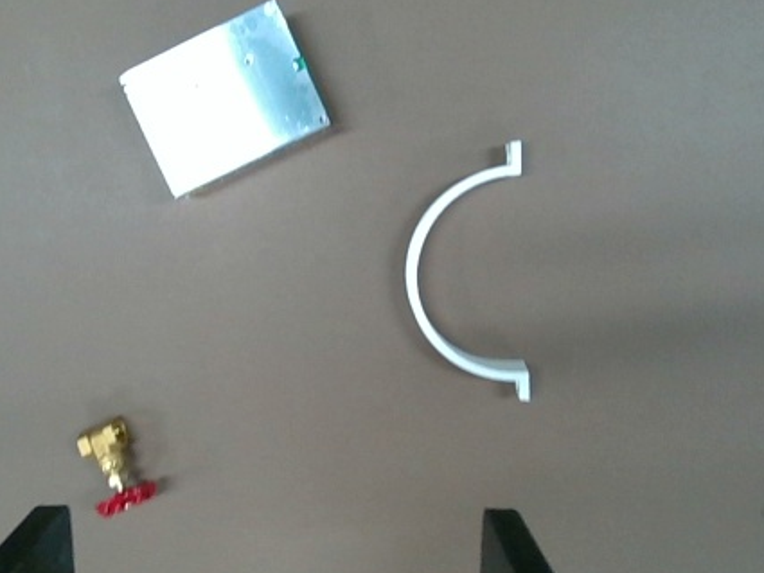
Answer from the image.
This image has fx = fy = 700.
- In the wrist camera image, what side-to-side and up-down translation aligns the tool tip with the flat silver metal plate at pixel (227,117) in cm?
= left: 5.9 and up: 15.4
